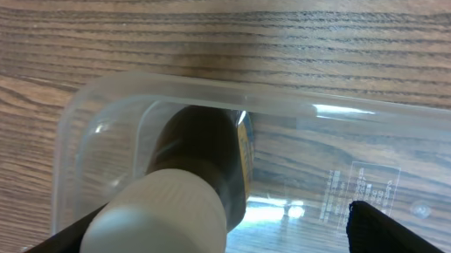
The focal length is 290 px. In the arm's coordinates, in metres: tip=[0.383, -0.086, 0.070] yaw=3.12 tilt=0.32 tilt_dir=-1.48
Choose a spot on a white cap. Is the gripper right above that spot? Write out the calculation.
White cap: at (157, 228)
Going straight down, the gripper lands at: (245, 150)
Gap right in the picture ≈ -0.015 m
Gap up in the picture ≈ 0.015 m, ignoring height (the point only appears below the landing spot because of the viewpoint)
Picture right, in the arm's axes = (cos(yaw), sin(yaw)) = (cos(3.12), sin(3.12)) = (-1.000, 0.022)
Picture up, in the arm's axes = (-sin(yaw), cos(yaw)) = (-0.022, -1.000)
Move = gap right × picture right + gap up × picture up = -0.015 × (-1.000, 0.022) + 0.015 × (-0.022, -1.000) = (0.015, -0.015) m
Goal = tip + move = (0.383, -0.086) + (0.015, -0.015) = (0.398, -0.101) m
Distance to move = √(0.015² + (-0.015)²) = 0.021 m
Lined up (within 0.02 m)? 0.021 ≥ 0.02, so no
